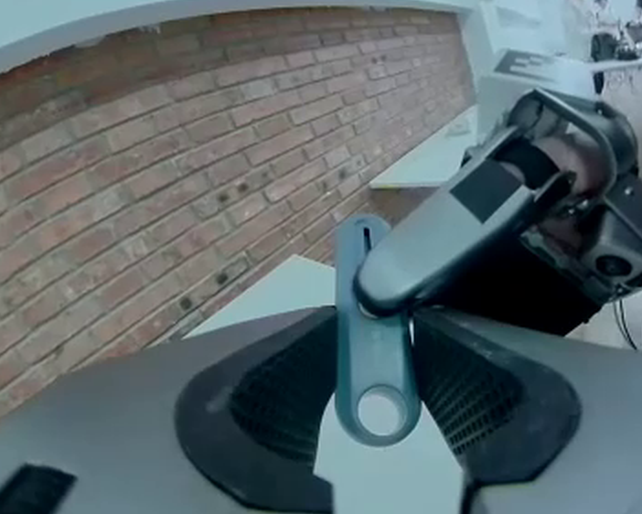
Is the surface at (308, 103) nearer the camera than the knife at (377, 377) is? No.
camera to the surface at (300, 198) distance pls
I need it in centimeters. 81.6 cm.
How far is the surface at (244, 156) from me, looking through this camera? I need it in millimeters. 688 mm.
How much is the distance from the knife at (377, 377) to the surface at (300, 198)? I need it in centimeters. 74.6 cm.
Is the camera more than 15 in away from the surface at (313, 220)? Yes.
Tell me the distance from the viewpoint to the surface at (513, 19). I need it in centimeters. 190.7 cm.
